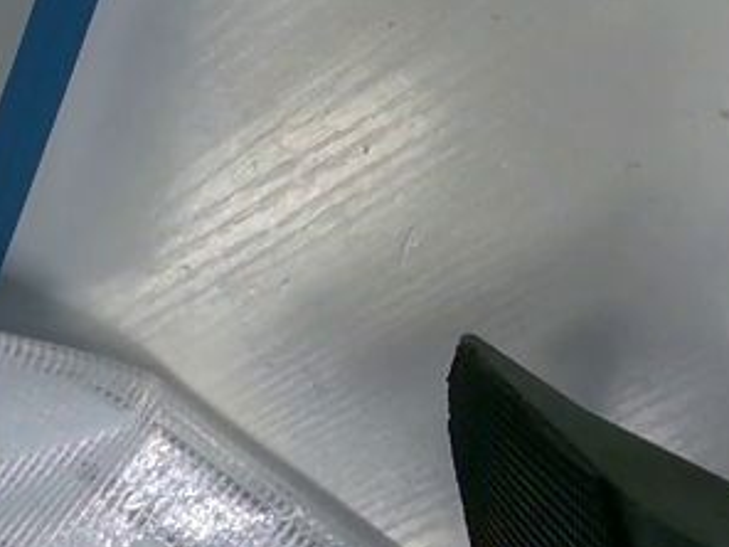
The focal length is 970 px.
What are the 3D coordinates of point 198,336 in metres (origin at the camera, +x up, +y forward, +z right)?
(-0.016, 0.241, -0.042)

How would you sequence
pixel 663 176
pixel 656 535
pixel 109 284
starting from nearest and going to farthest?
pixel 656 535, pixel 663 176, pixel 109 284

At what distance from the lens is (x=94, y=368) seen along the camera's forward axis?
0.767 feet

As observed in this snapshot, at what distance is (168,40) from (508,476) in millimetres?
161

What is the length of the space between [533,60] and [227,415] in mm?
112

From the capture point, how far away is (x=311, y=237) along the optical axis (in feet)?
0.770

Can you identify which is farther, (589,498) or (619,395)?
(619,395)

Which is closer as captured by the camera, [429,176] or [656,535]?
[656,535]

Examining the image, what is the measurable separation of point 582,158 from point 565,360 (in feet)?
0.151

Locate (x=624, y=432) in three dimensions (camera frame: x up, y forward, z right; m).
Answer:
(-0.017, 0.107, 0.027)

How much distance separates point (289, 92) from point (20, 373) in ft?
0.315

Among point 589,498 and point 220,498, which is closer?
point 589,498

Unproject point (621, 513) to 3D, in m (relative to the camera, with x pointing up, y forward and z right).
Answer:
(-0.020, 0.084, 0.021)

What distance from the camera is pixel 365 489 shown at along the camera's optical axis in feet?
0.777

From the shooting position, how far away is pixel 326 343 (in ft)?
0.774

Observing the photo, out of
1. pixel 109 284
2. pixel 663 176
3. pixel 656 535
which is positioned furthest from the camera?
pixel 109 284

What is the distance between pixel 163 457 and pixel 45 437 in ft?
0.101

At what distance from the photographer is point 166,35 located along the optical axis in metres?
0.237

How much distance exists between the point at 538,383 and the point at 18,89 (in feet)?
0.503

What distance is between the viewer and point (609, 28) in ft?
0.725

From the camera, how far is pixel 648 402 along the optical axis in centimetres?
22.5

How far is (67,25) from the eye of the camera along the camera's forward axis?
0.756ft

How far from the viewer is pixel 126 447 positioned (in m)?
0.239
